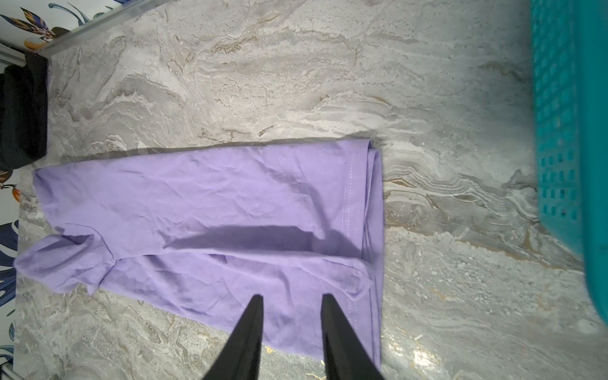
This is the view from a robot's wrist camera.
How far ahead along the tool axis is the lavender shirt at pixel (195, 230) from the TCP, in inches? 7.2 in
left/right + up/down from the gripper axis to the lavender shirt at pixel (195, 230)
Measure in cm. Left 14.5 cm and down 10.2 cm
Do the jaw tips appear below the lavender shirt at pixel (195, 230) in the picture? Yes
